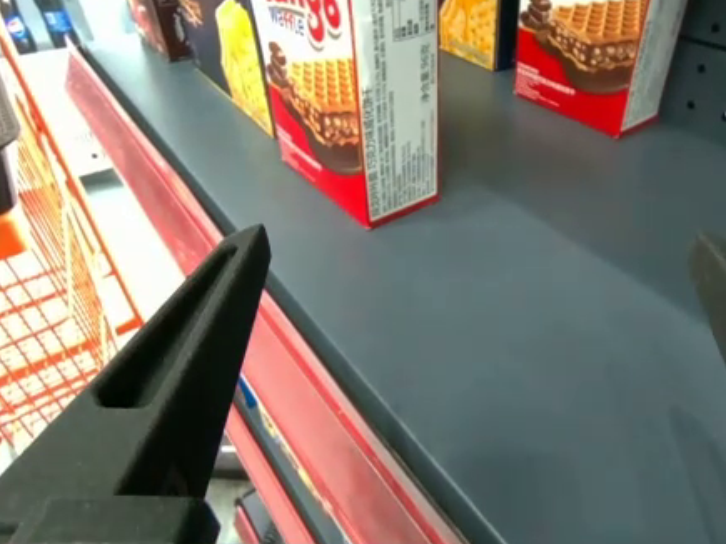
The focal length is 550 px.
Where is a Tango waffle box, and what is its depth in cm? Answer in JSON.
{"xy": [603, 5], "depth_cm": 32.3}
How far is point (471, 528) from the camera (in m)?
0.165
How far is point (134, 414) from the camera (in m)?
0.073
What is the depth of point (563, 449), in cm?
18.5
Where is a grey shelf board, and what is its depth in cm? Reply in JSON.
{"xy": [499, 317], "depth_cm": 23.1}
